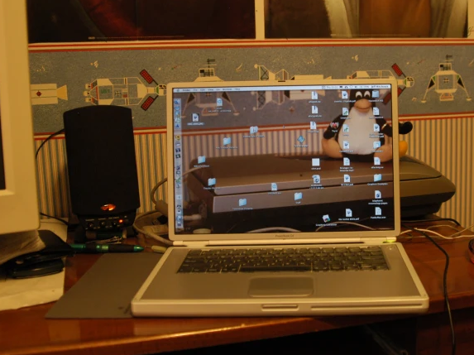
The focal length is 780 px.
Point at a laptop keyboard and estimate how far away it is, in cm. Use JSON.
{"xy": [284, 259], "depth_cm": 100.7}
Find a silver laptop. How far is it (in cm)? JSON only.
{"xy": [283, 203], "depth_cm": 108.8}
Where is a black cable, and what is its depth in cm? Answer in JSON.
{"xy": [36, 158], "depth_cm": 127.2}
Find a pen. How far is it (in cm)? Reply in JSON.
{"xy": [105, 248], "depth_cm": 109.3}
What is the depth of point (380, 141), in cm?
109.3
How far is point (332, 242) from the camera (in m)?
1.080
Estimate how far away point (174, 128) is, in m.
1.069
